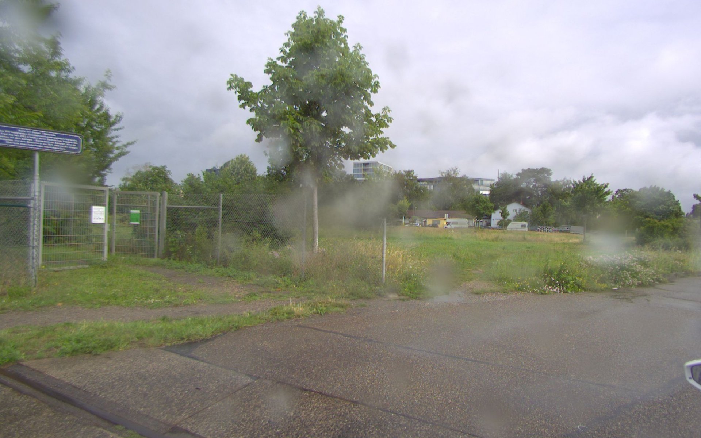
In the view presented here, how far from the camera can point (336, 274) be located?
853 centimetres

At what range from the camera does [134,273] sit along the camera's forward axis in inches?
332

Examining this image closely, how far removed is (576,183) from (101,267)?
101 feet

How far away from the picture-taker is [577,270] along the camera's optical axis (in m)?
9.41

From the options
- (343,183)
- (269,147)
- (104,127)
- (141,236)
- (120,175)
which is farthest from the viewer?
(269,147)

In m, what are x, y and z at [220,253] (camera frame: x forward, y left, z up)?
(9.93, 3.66, -0.83)

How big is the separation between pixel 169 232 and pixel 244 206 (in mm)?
2652

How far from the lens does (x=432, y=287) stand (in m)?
7.92

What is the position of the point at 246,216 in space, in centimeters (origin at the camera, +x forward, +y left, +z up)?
(1128, 336, 16)

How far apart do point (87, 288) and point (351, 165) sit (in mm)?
5477

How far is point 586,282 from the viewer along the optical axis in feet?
30.8

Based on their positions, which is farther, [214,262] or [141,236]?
[141,236]

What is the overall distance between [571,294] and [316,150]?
23.6 feet

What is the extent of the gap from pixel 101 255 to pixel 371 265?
892cm

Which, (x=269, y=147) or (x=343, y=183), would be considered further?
(x=269, y=147)

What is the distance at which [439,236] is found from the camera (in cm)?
2606

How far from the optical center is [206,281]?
323 inches

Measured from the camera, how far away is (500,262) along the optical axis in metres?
11.2

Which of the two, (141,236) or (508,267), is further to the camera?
(141,236)

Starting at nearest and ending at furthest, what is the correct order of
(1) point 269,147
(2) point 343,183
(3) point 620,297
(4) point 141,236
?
(2) point 343,183, (3) point 620,297, (4) point 141,236, (1) point 269,147

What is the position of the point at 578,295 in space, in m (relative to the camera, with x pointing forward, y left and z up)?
(7.87, -4.92, -1.56)

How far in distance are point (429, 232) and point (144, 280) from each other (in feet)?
71.4

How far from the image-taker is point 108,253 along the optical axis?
11471 millimetres
